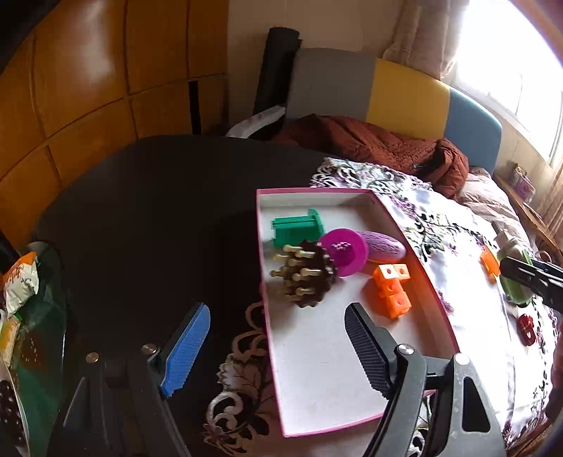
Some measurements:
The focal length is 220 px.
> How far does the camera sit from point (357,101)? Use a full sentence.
Point (357,101) sits 753 mm from the camera.
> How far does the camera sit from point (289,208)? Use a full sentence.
Point (289,208) sits 320 mm from the camera.
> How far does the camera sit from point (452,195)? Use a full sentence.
Point (452,195) sits 543 mm from the camera.
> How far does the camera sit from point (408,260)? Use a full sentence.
Point (408,260) sits 238 mm from the camera.
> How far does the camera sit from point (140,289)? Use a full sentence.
Point (140,289) sits 220 mm from the camera.
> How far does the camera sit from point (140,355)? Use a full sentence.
Point (140,355) sits 63 mm from the camera.
